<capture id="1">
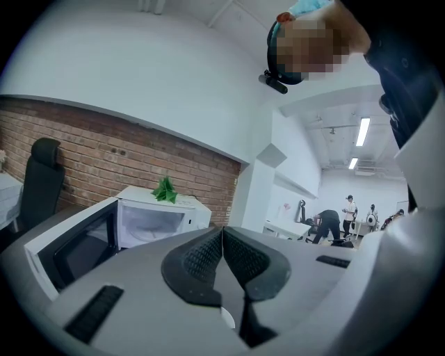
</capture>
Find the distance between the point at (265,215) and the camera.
1.156 meters.
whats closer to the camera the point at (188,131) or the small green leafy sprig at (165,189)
The small green leafy sprig at (165,189).
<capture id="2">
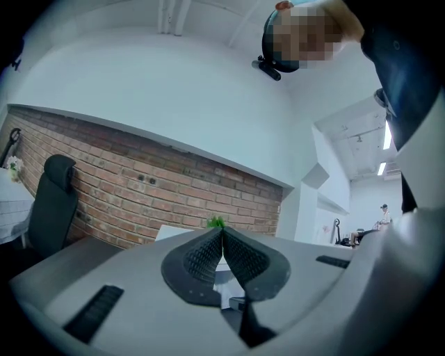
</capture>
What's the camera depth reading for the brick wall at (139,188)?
0.491 meters.
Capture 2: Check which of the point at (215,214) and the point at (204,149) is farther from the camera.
The point at (215,214), by depth.
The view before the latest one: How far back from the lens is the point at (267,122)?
It's roughly 0.955 meters from the lens.
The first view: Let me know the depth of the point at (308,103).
The depth is 0.801 meters.
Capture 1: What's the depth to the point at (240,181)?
1.093 meters or so.
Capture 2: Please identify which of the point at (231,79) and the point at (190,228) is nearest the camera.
the point at (190,228)
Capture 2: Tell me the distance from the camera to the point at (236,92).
Approximately 0.720 meters.
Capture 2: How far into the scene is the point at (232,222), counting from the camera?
It's about 0.688 meters away.
